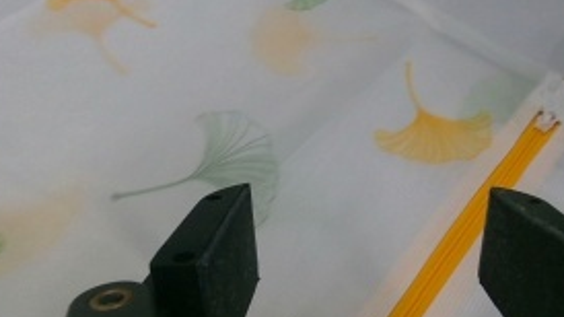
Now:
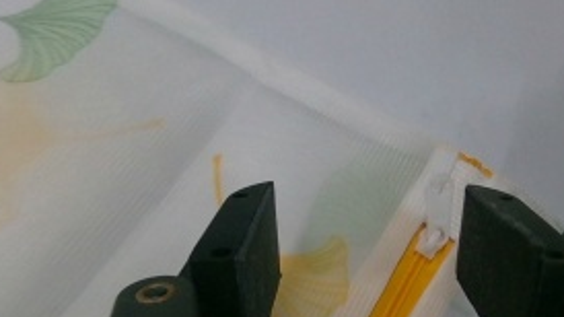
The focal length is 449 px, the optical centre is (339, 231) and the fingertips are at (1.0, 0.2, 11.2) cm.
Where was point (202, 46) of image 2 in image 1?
[397, 4]
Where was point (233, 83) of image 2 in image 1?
[415, 26]
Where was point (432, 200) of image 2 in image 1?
[547, 97]
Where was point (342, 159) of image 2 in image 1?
[484, 75]
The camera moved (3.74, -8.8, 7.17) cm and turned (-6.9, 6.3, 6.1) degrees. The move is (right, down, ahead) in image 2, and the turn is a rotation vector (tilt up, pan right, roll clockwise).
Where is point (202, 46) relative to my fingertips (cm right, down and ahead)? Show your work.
Match in image 1: (397, 4)
Lens distortion: small
Corrected for the turn = (397, 4) rotated by (6.9, -6.3, -6.1) degrees = (321, -70)
Parallax in x = 321 - 202 = 119 px
Pixels from centre = 321 - 339 = -18 px
Depth = (focal length × move right - pixels from centre × move ahead) / parallax = (449 × 3.74 - (-18) × 7.17) / 119 = (1679.26 - (-129.06)) / 119 = 1808.32 / 119 = 15.2 cm
Right of the camera = (x - centre x) × depth / focal length = (202 - 339) × 15.2 / 449 = -4.6 cm
Down from the camera = (y - centre y) × depth / focal length = (46 - 231) × 15.2 / 449 = -6.3 cm
Offset = (right, down, depth) - fingertips = (-4.6, -6.3, 15.2) - (1.0, 0.2, 11.2) = (-5.6, -6.5, 4.0) cm
If I closed now, would that point be between the fingertips? no
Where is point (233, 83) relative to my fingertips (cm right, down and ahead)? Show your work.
Match in image 1: (415, 26)
Lens distortion: small
Corrected for the turn = (415, 26) rotated by (6.9, -6.3, -6.1) degrees = (342, -46)
Parallax in y = -46 - 83 = -129 px
Pixels from centre = -46 - 231 = -277 px
Depth = (focal length × move down - pixels from centre × move ahead) / parallax = (449 × (-8.8) - (-277) × 7.17) / (-129) = (-3951.2 - (-1986.09)) / (-129) = -1965.11 / (-129) = 15.2 cm
Right of the camera = (x - centre x) × depth / focal length = (233 - 339) × 15.2 / 449 = -3.6 cm
Down from the camera = (y - centre y) × depth / focal length = (83 - 231) × 15.2 / 449 = -5.0 cm
Offset = (right, down, depth) - fingertips = (-3.6, -5.0, 15.2) - (1.0, 0.2, 11.2) = (-4.6, -5.2, 4.0) cm
If I closed now, would that point be between the fingertips? no
